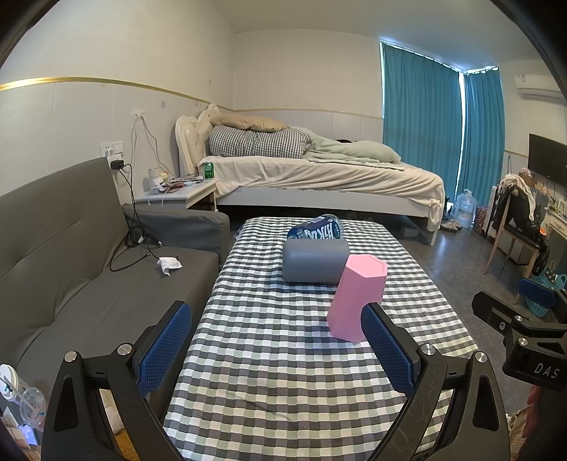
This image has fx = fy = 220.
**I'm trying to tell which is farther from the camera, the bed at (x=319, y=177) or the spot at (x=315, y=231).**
The bed.

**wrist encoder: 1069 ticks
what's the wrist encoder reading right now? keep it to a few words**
1069 ticks

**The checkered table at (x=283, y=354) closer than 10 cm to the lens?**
No.

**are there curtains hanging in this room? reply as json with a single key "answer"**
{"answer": "yes"}

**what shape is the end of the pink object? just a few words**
a hexagon

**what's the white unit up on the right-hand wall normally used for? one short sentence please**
it's an air conditioner, used to cool the room.

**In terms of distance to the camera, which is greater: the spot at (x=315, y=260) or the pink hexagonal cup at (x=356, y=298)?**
The spot at (x=315, y=260).

